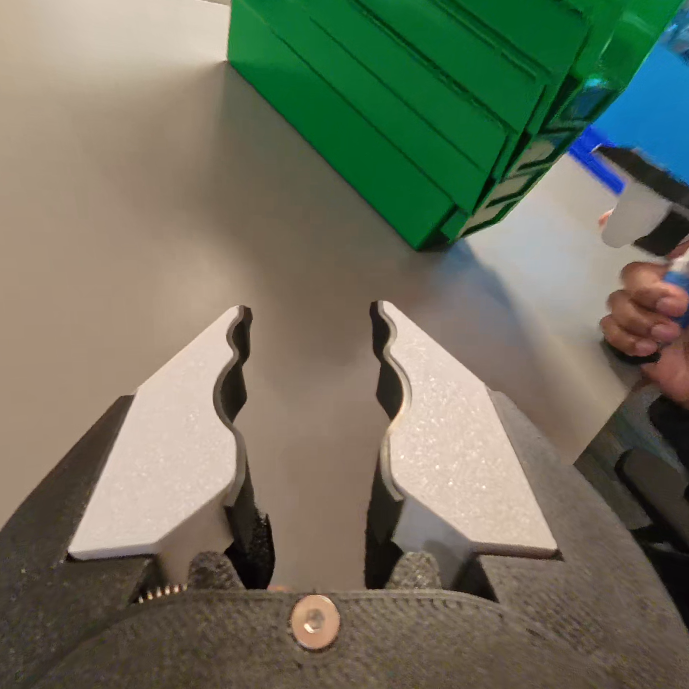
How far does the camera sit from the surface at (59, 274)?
Roughly 18.0 cm from the viewpoint.
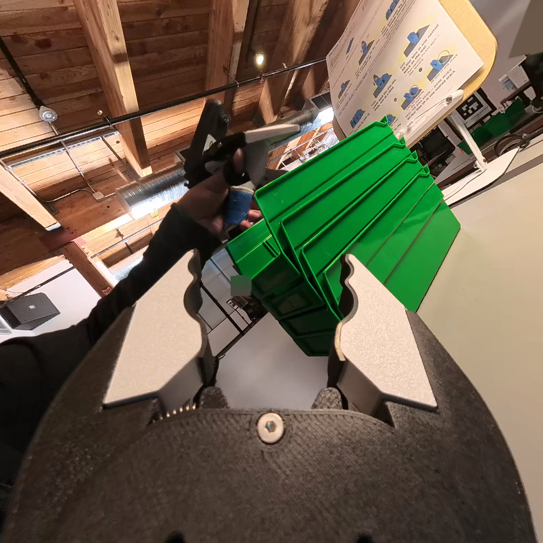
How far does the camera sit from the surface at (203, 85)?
Roughly 301.0 cm from the viewpoint.
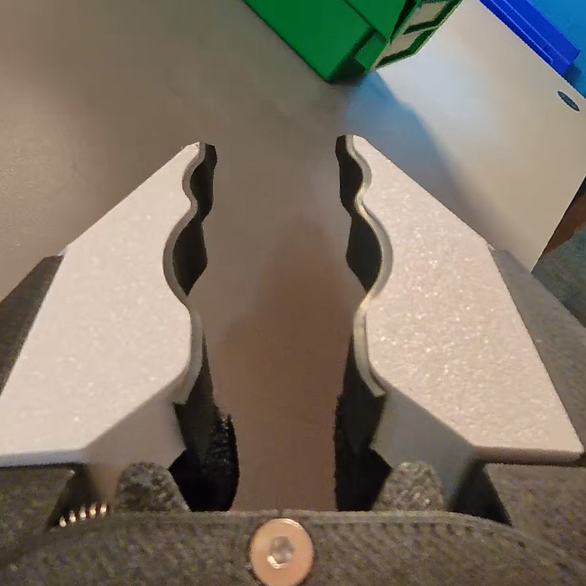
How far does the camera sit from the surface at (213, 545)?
Roughly 5.6 cm from the viewpoint.
